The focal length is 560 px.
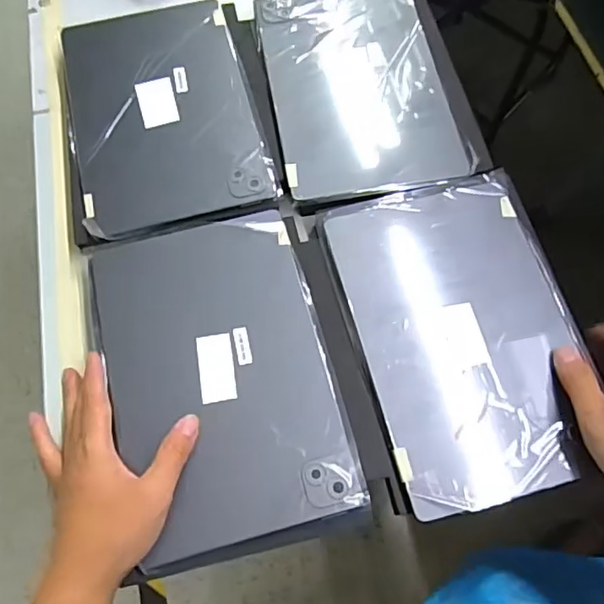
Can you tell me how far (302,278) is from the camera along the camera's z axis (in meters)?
0.473

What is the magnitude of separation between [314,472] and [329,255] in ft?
0.588

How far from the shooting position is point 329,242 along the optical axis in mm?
486

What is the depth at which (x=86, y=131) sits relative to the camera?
515 millimetres

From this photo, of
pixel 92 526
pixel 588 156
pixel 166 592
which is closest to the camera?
pixel 92 526

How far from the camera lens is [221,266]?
47.5cm

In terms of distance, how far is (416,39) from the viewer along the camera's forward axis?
1.848 ft

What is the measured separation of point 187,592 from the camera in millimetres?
937

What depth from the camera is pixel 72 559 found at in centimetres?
35.9

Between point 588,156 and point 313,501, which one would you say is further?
point 588,156

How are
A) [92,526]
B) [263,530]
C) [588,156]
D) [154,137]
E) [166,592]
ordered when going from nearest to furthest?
[92,526], [263,530], [154,137], [588,156], [166,592]

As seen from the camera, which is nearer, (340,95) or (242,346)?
(242,346)

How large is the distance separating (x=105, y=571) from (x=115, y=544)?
0.054 feet

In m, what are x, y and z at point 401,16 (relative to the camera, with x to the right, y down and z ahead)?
(0.103, -0.294, 0.572)

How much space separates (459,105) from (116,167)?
32.8cm

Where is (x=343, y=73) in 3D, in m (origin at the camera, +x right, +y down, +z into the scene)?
(0.041, -0.226, 0.552)

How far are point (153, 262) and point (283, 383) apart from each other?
0.500 ft

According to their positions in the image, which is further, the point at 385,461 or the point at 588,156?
the point at 588,156

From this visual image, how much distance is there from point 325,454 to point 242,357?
98 millimetres

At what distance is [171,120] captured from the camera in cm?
52.6

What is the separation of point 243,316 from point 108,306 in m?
0.111

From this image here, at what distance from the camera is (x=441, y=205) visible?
0.502 metres

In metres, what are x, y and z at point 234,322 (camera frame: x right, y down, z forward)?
(-0.055, 0.016, 0.456)
